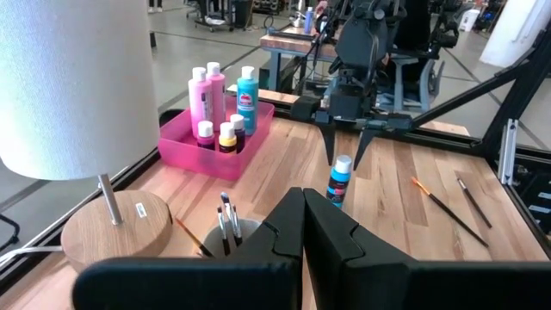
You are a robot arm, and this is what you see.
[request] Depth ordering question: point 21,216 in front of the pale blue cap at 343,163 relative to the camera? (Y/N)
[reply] N
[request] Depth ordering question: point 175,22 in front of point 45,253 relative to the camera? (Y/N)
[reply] N
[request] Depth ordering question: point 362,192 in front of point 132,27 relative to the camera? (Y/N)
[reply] N
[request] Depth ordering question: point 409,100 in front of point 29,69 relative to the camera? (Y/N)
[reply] N
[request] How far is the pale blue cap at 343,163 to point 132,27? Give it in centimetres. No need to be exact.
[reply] 34 centimeters
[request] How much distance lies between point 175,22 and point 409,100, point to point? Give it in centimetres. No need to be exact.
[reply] 511 centimeters
